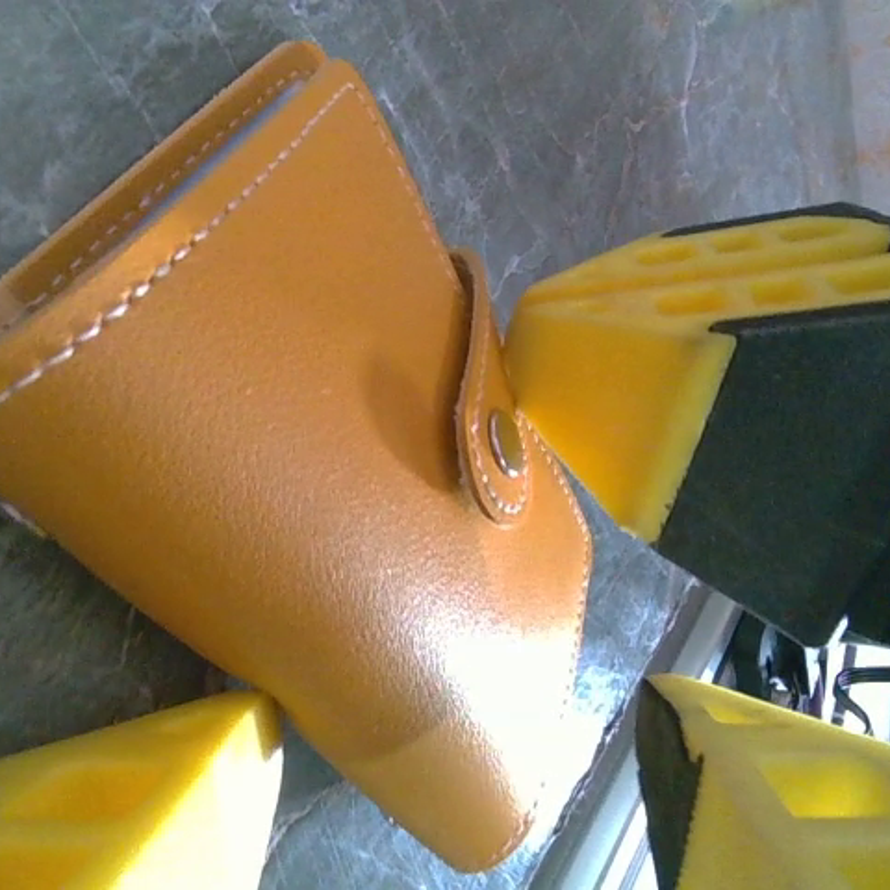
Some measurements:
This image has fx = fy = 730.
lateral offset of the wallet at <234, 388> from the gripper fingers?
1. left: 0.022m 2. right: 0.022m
1
